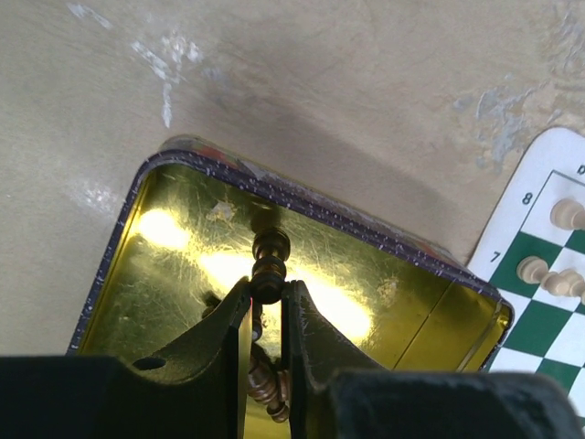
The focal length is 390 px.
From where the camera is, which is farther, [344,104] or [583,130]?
[583,130]

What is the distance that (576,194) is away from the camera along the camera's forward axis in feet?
0.726

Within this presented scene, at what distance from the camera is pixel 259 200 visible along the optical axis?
18.8cm

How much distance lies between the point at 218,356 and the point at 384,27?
0.159 metres

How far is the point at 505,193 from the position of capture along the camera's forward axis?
0.214 m

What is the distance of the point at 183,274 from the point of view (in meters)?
0.196

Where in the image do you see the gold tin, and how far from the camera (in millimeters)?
(175,238), 189 millimeters

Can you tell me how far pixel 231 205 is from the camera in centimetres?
18.8

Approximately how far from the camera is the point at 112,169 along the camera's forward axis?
0.579 ft

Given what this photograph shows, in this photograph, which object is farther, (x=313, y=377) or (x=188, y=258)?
(x=188, y=258)

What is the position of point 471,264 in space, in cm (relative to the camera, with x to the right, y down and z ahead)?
(10.3, 2.6, 22.4)

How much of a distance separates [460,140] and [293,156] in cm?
8.7

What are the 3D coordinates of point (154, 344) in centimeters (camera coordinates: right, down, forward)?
(-7.2, 6.5, 20.5)

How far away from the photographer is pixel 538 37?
18.9 centimetres

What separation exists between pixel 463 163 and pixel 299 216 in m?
0.091

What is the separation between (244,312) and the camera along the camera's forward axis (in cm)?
11.3

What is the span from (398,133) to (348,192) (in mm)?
38

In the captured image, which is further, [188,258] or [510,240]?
[510,240]
